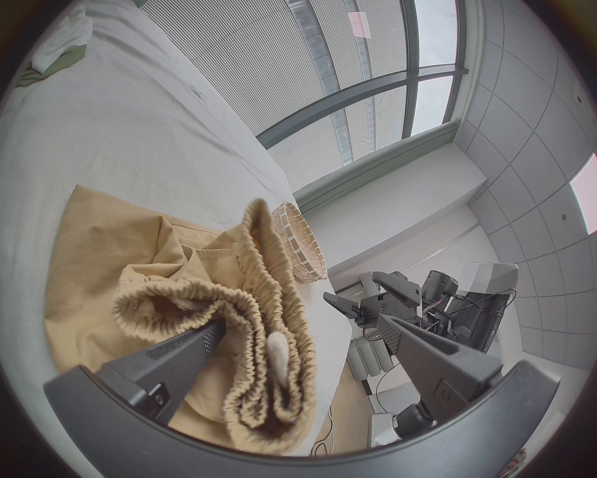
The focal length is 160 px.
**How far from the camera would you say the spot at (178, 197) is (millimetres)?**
approx. 201 millimetres

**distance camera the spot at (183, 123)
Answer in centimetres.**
approx. 26.1 centimetres

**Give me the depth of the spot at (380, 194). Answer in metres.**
approx. 1.843 metres

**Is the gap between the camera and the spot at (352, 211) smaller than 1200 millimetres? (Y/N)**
N

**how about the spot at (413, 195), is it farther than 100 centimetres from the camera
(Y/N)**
Y

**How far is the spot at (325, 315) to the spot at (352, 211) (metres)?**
approx. 1.613 metres

